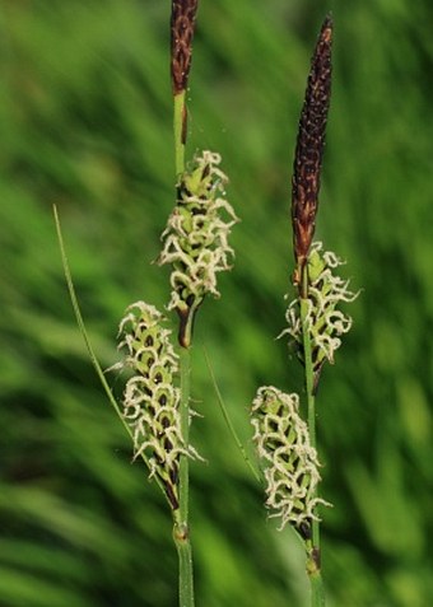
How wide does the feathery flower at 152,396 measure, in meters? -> 0.005 m.
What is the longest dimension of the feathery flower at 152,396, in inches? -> 0.8 in.
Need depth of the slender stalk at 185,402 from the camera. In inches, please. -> 8.9 in.
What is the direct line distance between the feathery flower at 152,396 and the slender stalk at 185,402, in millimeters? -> 3 mm.
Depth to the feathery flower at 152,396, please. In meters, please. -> 0.227 m.
